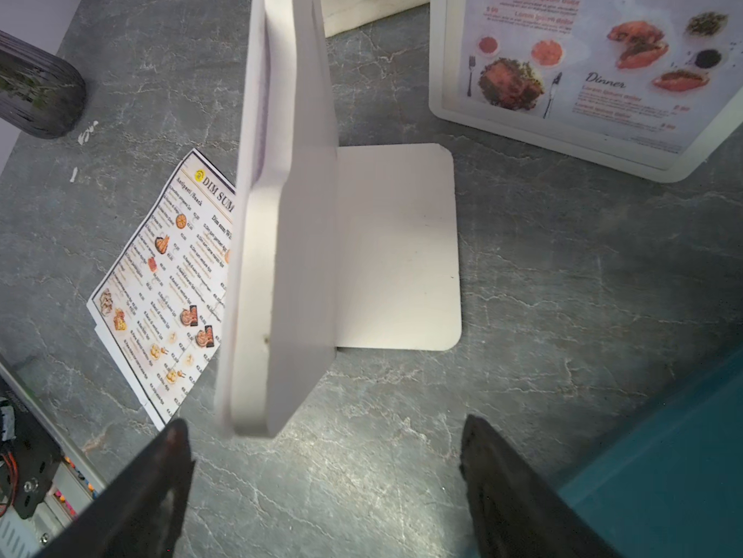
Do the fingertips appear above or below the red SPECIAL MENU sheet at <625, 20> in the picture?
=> below
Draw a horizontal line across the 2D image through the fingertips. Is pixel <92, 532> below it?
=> yes
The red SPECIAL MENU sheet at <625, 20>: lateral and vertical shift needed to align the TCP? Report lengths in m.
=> 0.145 m right, 0.096 m up
